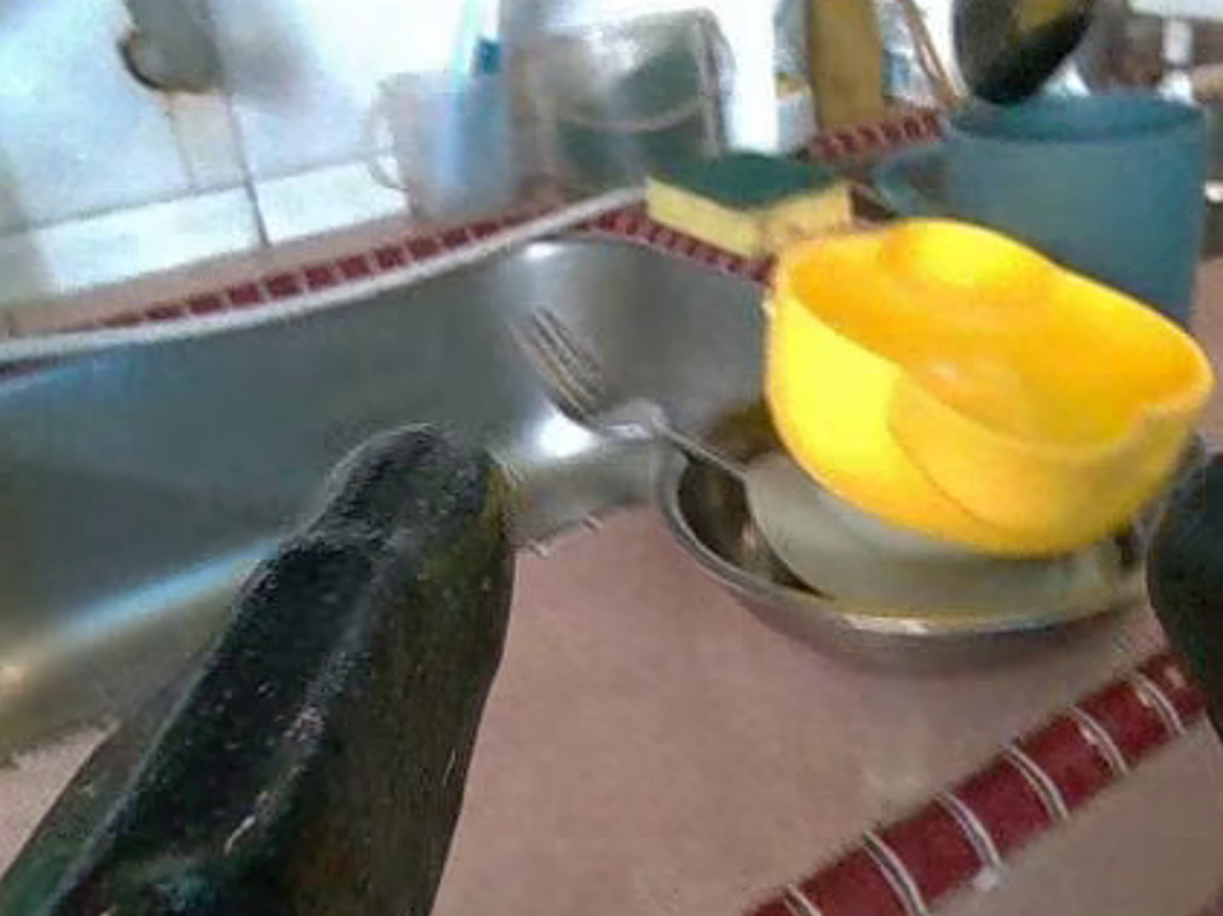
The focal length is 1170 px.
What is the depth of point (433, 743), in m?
0.081
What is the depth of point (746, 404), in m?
0.353
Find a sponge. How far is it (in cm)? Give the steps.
Position in the image: (752, 204)
Edge pixels: (647, 204), (850, 204)
Apparent size = 850 − 647 = 203 px
True size ≈ 11.1 cm
Depth = focal length × true size / apparent size = 1170 × 11.1 / 203 = 64.0 cm
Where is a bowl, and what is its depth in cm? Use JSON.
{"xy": [1009, 378], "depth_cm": 33.0}
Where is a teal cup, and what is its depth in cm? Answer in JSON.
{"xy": [1094, 181], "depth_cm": 34.6}
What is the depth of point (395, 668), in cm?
7.3
